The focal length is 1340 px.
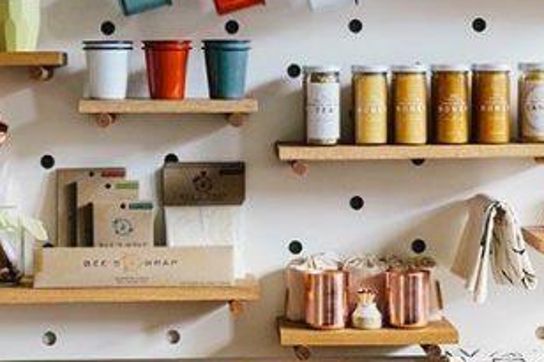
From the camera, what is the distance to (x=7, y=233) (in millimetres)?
2550

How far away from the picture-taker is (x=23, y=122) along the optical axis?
262cm

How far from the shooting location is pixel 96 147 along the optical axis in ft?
8.62

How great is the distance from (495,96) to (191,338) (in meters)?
0.76

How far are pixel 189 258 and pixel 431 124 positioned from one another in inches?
20.9

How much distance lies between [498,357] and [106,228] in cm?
78

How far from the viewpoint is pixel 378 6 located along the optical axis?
2626 mm

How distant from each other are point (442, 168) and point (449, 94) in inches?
8.3

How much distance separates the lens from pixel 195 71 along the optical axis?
2610 millimetres

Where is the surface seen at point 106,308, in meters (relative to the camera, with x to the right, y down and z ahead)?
(-0.33, 0.25, 2.65)

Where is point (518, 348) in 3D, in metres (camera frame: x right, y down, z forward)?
(0.49, 0.33, 2.70)

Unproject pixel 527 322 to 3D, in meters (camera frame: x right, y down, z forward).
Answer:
(0.51, 0.28, 2.69)

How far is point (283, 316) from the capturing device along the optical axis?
8.71ft

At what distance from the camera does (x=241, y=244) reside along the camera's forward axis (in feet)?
8.67

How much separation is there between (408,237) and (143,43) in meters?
0.66

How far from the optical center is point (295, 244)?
8.73ft

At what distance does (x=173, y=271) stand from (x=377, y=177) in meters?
0.46

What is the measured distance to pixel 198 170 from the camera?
2.61 metres
